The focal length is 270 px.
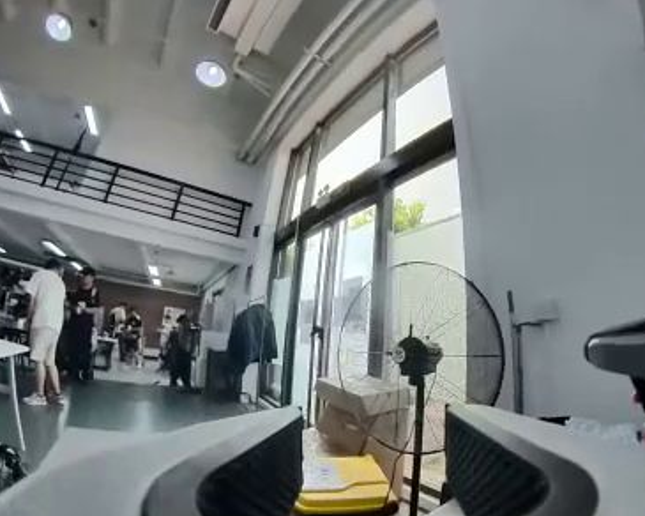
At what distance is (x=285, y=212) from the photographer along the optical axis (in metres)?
5.136

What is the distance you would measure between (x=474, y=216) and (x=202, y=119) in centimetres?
653.2

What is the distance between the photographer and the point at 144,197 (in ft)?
16.978

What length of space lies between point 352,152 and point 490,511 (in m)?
3.722

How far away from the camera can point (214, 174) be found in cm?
592.8

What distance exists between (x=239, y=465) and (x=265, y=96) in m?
6.565

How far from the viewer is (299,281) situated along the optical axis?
3892mm

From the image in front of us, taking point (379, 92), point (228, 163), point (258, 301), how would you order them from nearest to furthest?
point (379, 92) < point (258, 301) < point (228, 163)

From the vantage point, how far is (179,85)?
5.256 metres

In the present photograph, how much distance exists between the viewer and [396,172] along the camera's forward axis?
237.7 centimetres

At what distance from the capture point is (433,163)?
6.772 feet

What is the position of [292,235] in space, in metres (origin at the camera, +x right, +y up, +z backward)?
(-0.496, 0.363, -4.465)

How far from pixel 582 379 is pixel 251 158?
672.2 cm

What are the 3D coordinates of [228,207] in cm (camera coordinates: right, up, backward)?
(-211.7, 112.8, -605.4)

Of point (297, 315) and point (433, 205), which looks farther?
point (297, 315)

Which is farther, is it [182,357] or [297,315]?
[182,357]

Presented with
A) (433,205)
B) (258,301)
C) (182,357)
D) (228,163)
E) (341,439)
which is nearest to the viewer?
(341,439)

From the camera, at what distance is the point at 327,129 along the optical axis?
4.556 meters

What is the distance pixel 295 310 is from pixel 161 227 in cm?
345.2

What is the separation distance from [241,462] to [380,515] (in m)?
1.042

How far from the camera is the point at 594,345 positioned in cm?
12.9

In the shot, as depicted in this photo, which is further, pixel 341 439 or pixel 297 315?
pixel 297 315

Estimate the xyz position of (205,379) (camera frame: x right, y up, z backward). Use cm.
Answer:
(-229.3, -225.0, -480.9)
